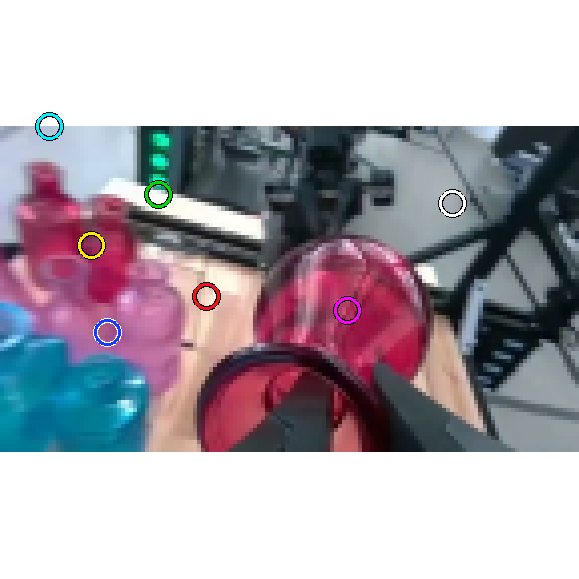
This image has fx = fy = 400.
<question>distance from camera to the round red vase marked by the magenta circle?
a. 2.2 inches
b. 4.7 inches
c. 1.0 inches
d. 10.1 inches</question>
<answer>b</answer>
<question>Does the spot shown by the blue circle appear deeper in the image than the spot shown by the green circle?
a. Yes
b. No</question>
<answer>b</answer>
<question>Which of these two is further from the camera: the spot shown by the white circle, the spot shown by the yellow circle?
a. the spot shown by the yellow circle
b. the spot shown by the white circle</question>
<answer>b</answer>
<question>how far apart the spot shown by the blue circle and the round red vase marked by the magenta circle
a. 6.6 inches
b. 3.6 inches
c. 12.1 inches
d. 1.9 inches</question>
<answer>c</answer>
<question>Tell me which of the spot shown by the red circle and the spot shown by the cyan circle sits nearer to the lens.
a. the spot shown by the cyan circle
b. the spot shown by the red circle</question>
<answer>b</answer>
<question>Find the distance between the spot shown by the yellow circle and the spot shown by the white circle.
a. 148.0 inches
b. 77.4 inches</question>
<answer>a</answer>
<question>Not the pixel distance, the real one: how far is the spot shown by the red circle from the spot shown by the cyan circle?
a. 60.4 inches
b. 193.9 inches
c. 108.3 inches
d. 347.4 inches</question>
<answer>c</answer>
